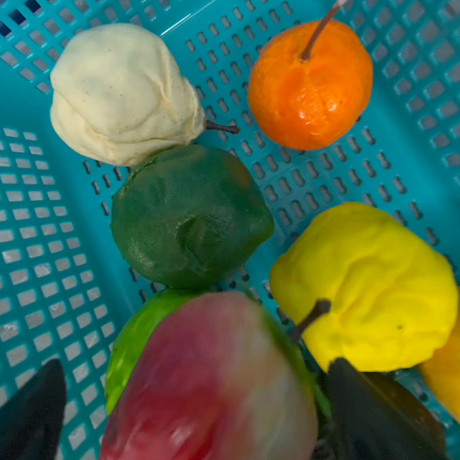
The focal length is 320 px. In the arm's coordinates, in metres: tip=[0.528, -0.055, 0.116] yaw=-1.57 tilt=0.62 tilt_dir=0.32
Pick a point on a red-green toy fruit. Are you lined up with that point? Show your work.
Red-green toy fruit: at (209, 390)
Where the gripper would land if lowered straight down: (199, 378)
Offset right in the picture ~ 0.006 m
Offset up in the picture ~ 0.003 m
Picture right, in the arm's axes = (cos(yaw), sin(yaw)) = (cos(-1.57), sin(-1.57)) = (0.001, -1.000)
Picture up, in the arm's axes = (-sin(yaw), cos(yaw)) = (1.000, 0.001)
Move = offset right * picture right + offset up * picture up = 0.006 * (0.001, -1.000) + 0.003 * (1.000, 0.001) = (0.003, -0.006) m
Target = tip + move = (0.528, -0.055) + (0.003, -0.006) = (0.531, -0.061) m
Distance to move = sqrt(0.003**2 + (-0.006)**2) = 0.007 m
Lined up (within 0.02 m)? 0.007 < 0.02, so yes
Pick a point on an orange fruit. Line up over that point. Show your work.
Orange fruit: at (309, 87)
Where the gripper would land if lowered straight down: (199, 378)
Offset right in the picture ~ 0.041 m
Offset up in the picture ~ 0.105 m
Picture right, in the arm's axes = (cos(yaw), sin(yaw)) = (cos(-1.57), sin(-1.57)) = (0.001, -1.000)
Picture up, in the arm's axes = (-sin(yaw), cos(yaw)) = (1.000, 0.001)
Move = offset right * picture right + offset up * picture up = 0.041 * (0.001, -1.000) + 0.105 * (1.000, 0.001) = (0.105, -0.041) m
Target = tip + move = (0.528, -0.055) + (0.105, -0.041) = (0.633, -0.096) m
Distance to move = sqrt(0.105**2 + (-0.041)**2) = 0.113 m
Lined up before moving (within 0.02 m)? 0.113 >= 0.02, so no
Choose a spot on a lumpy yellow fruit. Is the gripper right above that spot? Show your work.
Lumpy yellow fruit: at (364, 287)
Where the gripper would land if lowered straight down: (199, 378)
Offset right in the picture ~ 0.056 m
Offset up in the picture ~ 0.023 m
Picture right, in the arm's axes = (cos(yaw), sin(yaw)) = (cos(-1.57), sin(-1.57)) = (0.001, -1.000)
Picture up, in the arm's axes = (-sin(yaw), cos(yaw)) = (1.000, 0.001)
Move = offset right * picture right + offset up * picture up = 0.056 * (0.001, -1.000) + 0.023 * (1.000, 0.001) = (0.023, -0.056) m
Target = tip + move = (0.528, -0.055) + (0.023, -0.056) = (0.551, -0.111) m
Distance to move = sqrt(0.023**2 + (-0.056)**2) = 0.061 m
Lined up (within 0.02 m)? 0.061 >= 0.02, so no
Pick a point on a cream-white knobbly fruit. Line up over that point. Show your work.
Cream-white knobbly fruit: at (121, 92)
Where the gripper would land if lowered straight down: (199, 378)
Offset right in the picture ~ -0.045 m
Offset up in the picture ~ 0.102 m
Picture right, in the arm's axes = (cos(yaw), sin(yaw)) = (cos(-1.57), sin(-1.57)) = (0.001, -1.000)
Picture up, in the arm's axes = (-sin(yaw), cos(yaw)) = (1.000, 0.001)
Move = offset right * picture right + offset up * picture up = -0.045 * (0.001, -1.000) + 0.102 * (1.000, 0.001) = (0.102, 0.045) m
Target = tip + move = (0.528, -0.055) + (0.102, 0.045) = (0.630, -0.010) m
Distance to move = sqrt(0.102**2 + 0.045**2) = 0.111 m
Lined up before moving (within 0.02 m)? 0.111 >= 0.02, so no
